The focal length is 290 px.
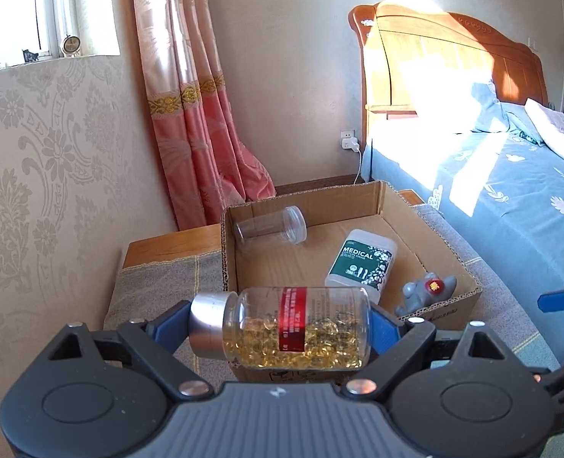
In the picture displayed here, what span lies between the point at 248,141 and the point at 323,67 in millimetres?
552

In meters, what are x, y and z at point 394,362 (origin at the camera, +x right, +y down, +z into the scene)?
(0.031, 0.036, 0.068)

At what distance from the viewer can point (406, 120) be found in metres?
1.22

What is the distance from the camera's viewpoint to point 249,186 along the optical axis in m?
1.25

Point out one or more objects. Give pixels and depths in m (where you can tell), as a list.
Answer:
- clear capsule bottle [300,328]
- cardboard box [445,305]: 0.218 m

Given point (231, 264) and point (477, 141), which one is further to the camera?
point (477, 141)

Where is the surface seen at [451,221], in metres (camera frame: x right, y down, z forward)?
(0.566, -0.028, 0.832)

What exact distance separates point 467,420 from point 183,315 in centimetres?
11.6

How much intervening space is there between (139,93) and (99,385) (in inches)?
33.31

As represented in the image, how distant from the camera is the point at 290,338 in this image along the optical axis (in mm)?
118

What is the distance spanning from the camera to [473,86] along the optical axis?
1.15 m

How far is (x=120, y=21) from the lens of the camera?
1.635 feet

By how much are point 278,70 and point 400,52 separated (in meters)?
0.63

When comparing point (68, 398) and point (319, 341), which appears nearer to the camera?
point (68, 398)

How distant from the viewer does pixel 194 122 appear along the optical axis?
0.77 meters

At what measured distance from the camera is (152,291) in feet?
1.20

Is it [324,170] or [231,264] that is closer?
[231,264]

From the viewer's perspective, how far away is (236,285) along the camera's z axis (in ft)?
1.11
